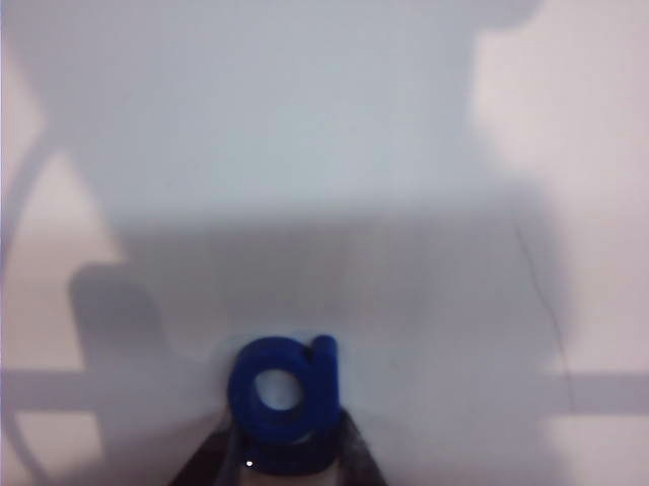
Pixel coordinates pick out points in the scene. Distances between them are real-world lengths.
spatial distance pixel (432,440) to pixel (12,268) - 0.096 meters
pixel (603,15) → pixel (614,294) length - 0.052 meters
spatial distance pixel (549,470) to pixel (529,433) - 0.012 meters
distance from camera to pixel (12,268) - 0.091 meters
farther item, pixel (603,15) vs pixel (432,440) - Pixel (432,440)
